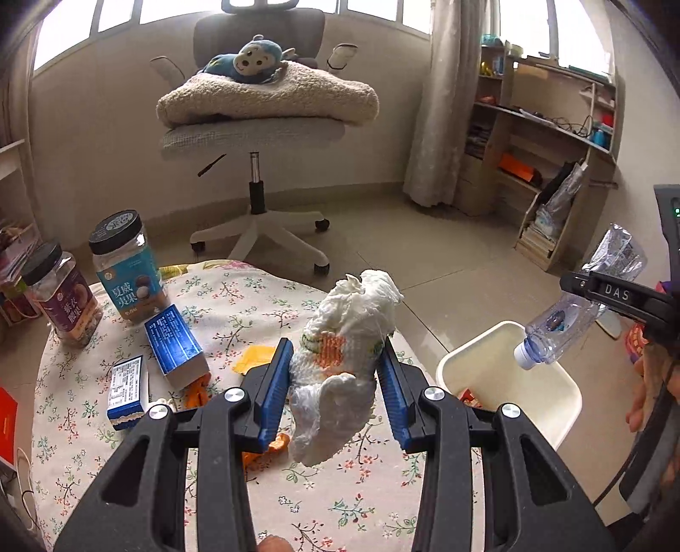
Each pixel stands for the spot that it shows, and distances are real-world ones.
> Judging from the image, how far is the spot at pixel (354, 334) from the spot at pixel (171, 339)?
10.4 inches
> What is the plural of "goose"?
Geese
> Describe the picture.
A gripper holds a crumpled white item over a floral-covered table with jars and boxes, while another gripper holds a plastic bottle over a bin and an office chair stands behind.
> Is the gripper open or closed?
Partly open, closed around an object
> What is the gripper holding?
It is holding a crumpled white bundle with an orange-red printed patch.
